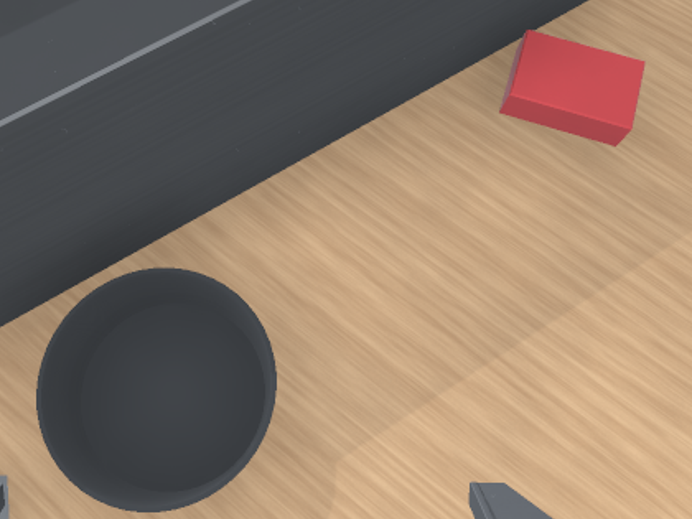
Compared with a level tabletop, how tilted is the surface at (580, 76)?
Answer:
0 degrees
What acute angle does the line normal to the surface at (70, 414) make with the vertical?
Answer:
82 degrees
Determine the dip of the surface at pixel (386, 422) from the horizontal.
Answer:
0 degrees
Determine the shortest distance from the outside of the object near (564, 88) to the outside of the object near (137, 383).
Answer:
14.7 cm
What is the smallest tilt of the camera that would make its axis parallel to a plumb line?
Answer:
18 degrees
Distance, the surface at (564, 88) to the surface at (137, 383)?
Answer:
21.6 cm
